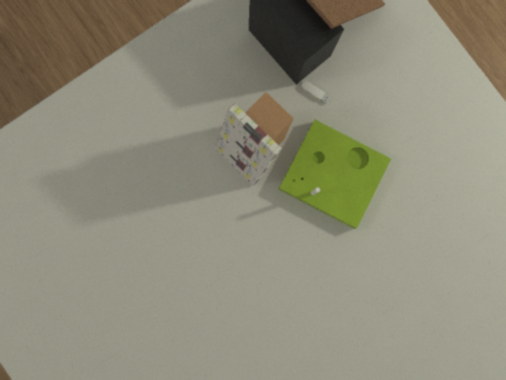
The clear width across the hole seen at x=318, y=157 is 0.8 in.
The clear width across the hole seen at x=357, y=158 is 1.4 in.
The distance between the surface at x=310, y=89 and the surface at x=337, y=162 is 5.1 in.
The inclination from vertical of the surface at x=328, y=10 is 49 deg.
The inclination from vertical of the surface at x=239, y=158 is 14 deg.
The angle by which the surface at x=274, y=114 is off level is 0 deg.
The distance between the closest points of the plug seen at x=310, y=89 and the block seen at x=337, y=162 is 1.4 in.
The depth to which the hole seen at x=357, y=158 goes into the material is 0.3 in.
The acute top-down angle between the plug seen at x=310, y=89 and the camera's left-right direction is 34 deg.
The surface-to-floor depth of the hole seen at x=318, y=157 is 0.3 in.
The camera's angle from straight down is 6 deg.
